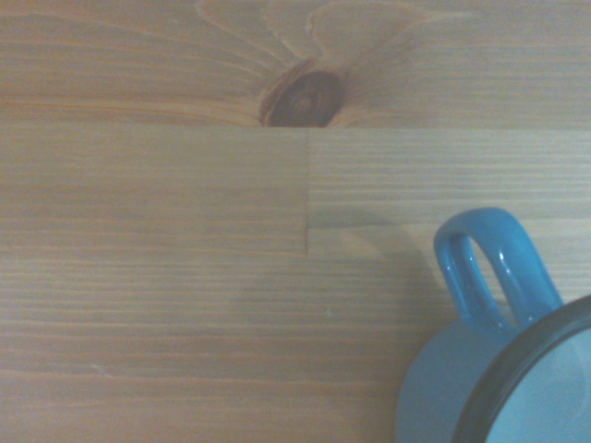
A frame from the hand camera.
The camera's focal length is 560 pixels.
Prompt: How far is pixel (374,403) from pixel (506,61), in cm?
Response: Somewhere around 13 cm.

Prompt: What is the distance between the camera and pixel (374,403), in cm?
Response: That's 19 cm.

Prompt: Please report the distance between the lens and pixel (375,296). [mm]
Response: It's about 193 mm away.

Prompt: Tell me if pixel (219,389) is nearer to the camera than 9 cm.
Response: no

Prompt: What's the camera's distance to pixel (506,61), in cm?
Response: 20 cm from the camera.

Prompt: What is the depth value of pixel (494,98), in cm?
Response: I'd say 20 cm.

